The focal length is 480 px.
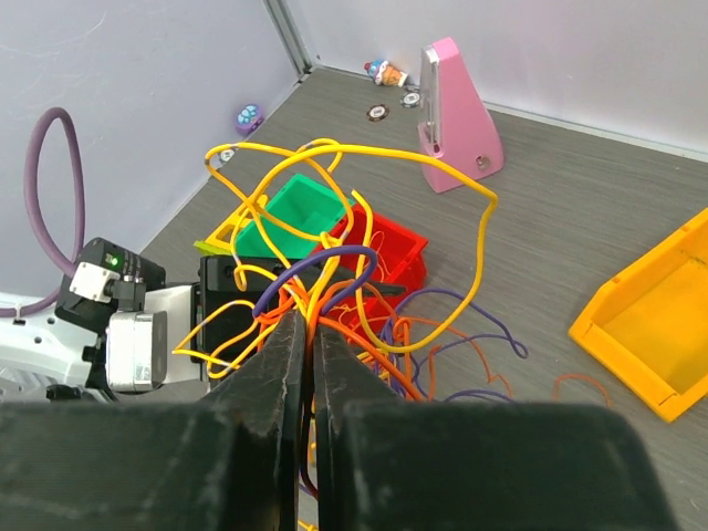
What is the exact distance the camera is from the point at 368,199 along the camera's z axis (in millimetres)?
746

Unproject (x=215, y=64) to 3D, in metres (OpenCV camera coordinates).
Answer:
(-0.262, -0.377, 0.879)

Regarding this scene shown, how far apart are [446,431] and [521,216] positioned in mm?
661

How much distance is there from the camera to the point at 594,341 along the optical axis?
0.51 metres

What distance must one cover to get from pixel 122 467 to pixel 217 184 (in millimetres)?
893

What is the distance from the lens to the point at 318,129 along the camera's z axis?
87.1cm

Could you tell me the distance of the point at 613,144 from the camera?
673 mm

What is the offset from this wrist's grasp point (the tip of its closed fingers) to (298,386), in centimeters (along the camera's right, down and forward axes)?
(0.4, 0.5, -5.9)

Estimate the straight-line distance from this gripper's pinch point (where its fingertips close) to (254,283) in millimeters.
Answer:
158

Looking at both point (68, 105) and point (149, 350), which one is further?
point (68, 105)

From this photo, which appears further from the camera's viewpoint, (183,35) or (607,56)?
(183,35)

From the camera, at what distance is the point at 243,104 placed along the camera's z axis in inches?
37.98

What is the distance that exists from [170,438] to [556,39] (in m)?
0.73

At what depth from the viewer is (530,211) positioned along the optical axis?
65.3 centimetres

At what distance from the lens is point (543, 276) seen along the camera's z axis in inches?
23.61

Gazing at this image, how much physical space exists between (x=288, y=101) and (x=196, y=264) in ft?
1.27

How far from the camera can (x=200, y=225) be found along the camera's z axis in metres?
0.83

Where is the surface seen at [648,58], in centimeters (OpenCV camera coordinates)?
(34.6, -24.5, 58.7)

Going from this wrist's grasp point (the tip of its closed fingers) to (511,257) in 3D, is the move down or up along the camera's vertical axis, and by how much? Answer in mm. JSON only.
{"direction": "up", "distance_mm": 28}

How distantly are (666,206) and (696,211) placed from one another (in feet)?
0.10

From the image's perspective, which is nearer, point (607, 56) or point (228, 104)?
point (607, 56)

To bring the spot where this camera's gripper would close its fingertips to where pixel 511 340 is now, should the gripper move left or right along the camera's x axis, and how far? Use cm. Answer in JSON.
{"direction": "right", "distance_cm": 19.5}

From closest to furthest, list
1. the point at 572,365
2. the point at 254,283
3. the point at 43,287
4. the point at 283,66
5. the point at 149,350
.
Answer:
1. the point at 149,350
2. the point at 254,283
3. the point at 572,365
4. the point at 43,287
5. the point at 283,66

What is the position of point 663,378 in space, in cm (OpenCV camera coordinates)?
(31.1, 11.5, 50.3)

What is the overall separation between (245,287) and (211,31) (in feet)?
2.40

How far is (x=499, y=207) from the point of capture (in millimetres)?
671

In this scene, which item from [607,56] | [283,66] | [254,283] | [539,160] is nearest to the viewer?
[254,283]
